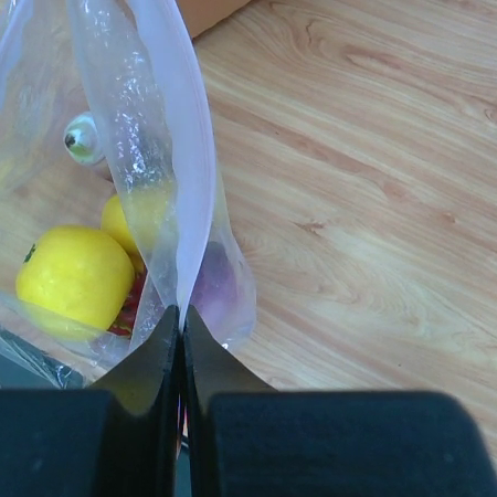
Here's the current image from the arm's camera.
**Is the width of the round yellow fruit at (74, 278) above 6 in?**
no

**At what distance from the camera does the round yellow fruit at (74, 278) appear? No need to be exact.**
26 cm

